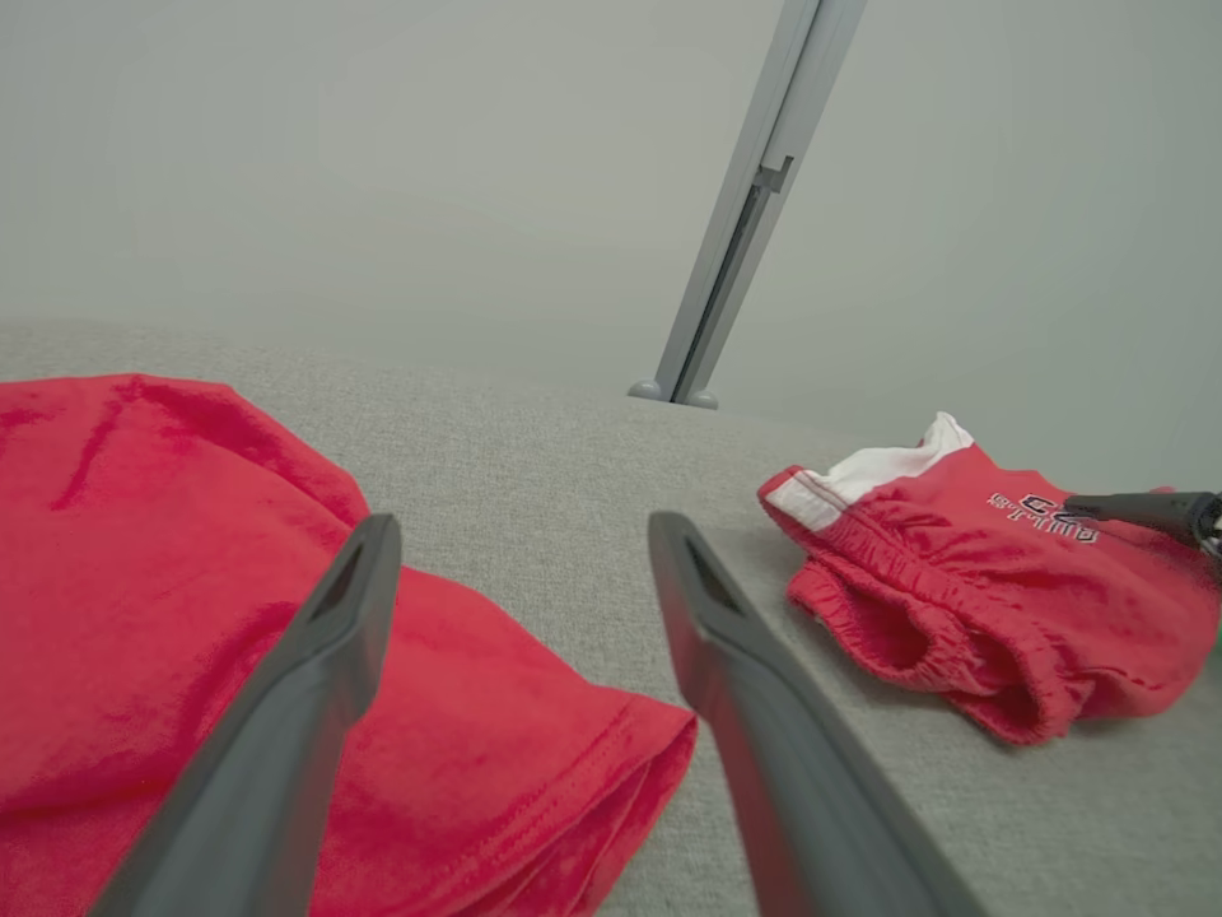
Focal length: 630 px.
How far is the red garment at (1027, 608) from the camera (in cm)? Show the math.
True size ≈ 17.0 cm
Endpoints: (781, 474), (1181, 692)
Apparent size = √((1181 - 781)² + (692 - 474)²) = 456 px
Distance from the camera = focal length · true size / apparent size = 630 · 17.0 / 456 = 23.5 cm
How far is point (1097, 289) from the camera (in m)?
0.705
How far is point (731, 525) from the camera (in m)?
0.298
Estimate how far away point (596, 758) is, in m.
0.161
